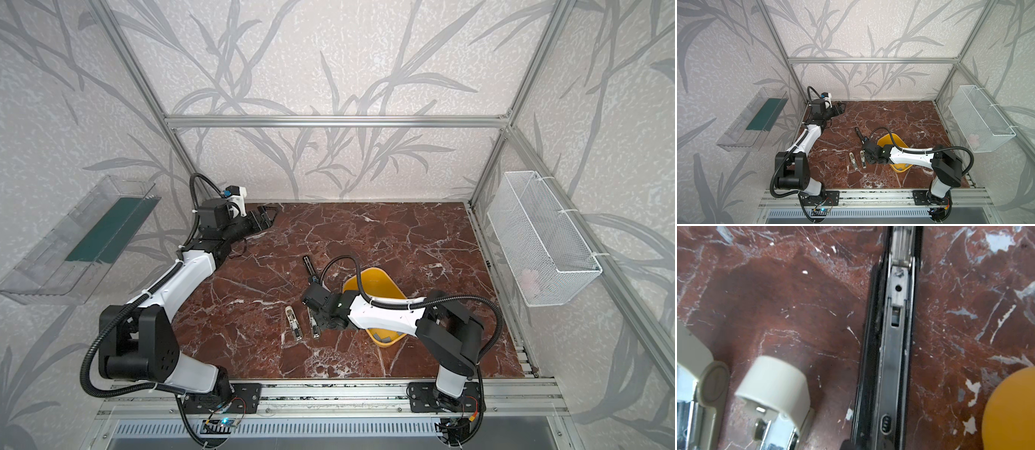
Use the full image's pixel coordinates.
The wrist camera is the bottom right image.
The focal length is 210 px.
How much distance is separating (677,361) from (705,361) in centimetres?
1.9

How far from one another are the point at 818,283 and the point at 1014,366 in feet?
0.48

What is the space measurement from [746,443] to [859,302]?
117mm

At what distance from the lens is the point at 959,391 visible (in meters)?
0.14

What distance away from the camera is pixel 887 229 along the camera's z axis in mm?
140

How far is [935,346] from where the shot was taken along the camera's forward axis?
14.6cm

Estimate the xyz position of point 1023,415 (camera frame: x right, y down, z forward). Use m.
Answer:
(0.080, 0.035, 0.099)

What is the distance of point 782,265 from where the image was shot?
150mm

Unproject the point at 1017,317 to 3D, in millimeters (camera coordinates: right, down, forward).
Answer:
(115, -14, 145)

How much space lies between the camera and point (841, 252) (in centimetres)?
15.0

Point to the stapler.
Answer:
(891, 335)

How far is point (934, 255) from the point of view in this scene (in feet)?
0.49

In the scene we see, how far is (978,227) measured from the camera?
14.8 centimetres

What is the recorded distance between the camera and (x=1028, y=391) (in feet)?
0.35

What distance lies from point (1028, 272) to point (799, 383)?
17.1 cm
